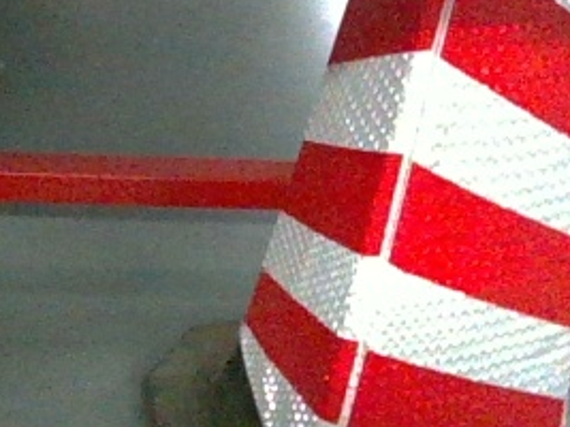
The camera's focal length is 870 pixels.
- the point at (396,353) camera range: 0.564m
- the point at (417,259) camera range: 0.531m
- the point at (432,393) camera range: 0.589m
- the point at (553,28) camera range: 0.481m
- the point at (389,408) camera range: 0.585m
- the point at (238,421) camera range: 0.760m
